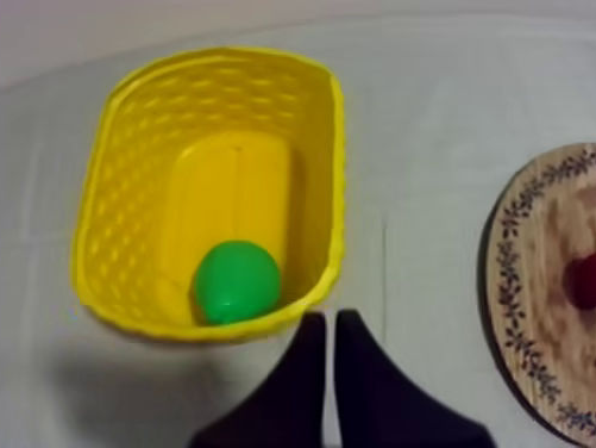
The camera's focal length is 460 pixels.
[INFO] point [471, 112] camera depth: 18.3 in.
[INFO] depth of the wooden board near [553, 244]: 15.7 in.
[INFO] depth to the pear near [236, 282]: 13.7 in.
[INFO] range to the basket near [330, 179]: 12.6 in.
[INFO] point [71, 354] or point [308, 19] farther away: Point [308, 19].
